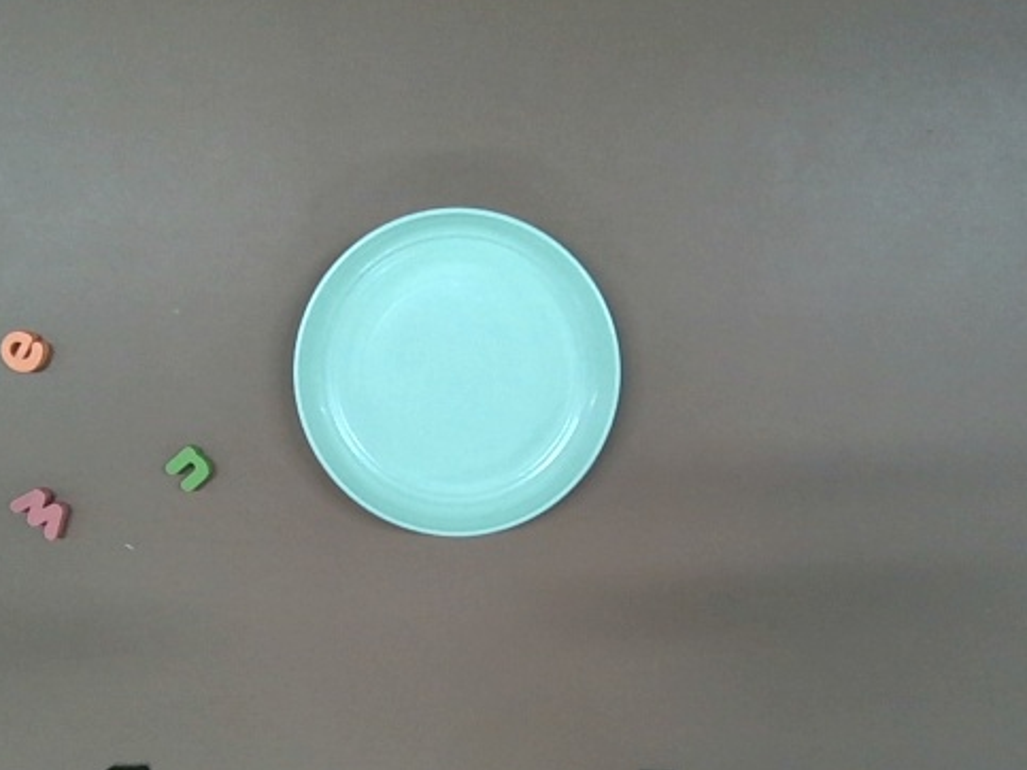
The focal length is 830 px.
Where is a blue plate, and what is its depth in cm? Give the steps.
Pixel: (458, 358)
Edges: (342, 487), (570, 258)
Span in the image = √((570 - 342)² + (487 - 258)²) = 323 px
True span ≈ 19.7 cm
Distance = focal length · true span / span in the image = 830 · 19.7 / 323 = 50.6 cm
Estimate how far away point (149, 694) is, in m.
0.575
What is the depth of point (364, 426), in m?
0.526
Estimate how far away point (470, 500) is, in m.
0.532
